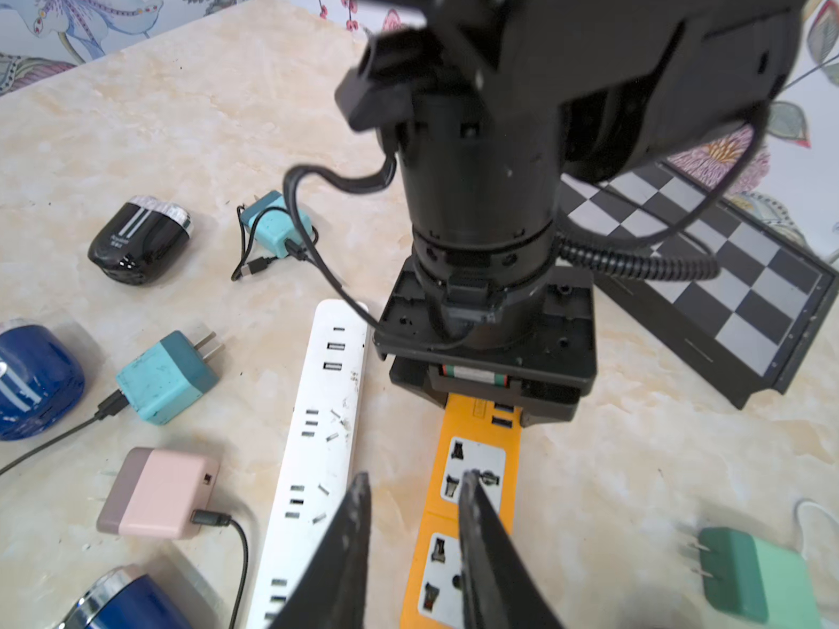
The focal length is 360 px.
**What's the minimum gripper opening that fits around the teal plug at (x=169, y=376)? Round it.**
4 cm

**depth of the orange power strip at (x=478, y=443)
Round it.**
22 cm

